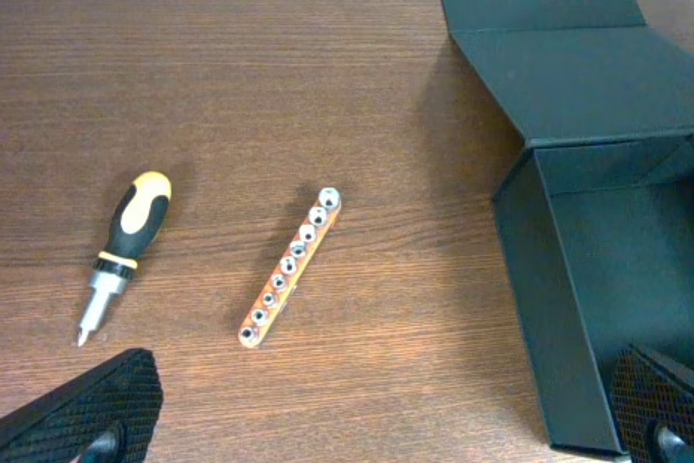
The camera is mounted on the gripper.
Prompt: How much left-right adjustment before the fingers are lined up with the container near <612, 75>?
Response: Right: 17.8cm.

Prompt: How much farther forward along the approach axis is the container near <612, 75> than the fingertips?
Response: Approximately 31.9cm.

